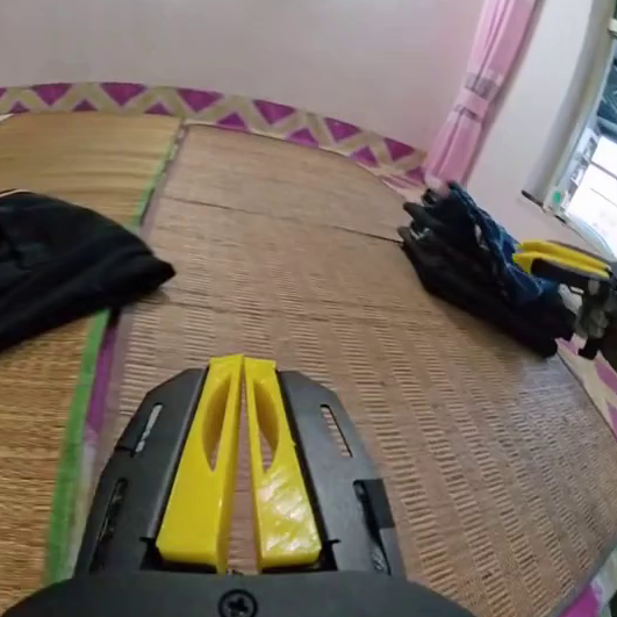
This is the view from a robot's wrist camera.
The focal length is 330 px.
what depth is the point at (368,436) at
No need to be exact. 35 centimeters
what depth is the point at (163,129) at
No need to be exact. 124 centimeters
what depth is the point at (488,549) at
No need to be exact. 28 centimeters
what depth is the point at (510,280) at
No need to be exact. 66 centimeters
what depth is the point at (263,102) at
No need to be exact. 172 centimeters
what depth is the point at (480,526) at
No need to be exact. 30 centimeters
